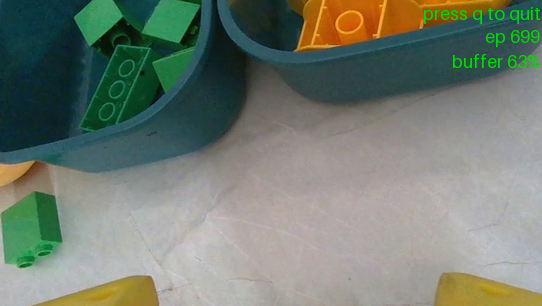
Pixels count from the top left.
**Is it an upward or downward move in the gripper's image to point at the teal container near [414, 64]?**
up

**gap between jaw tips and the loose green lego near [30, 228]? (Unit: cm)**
22.3 centimetres

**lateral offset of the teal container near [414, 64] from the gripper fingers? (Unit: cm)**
right 5.0 centimetres

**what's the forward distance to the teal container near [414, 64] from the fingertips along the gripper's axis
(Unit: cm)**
8.6 centimetres

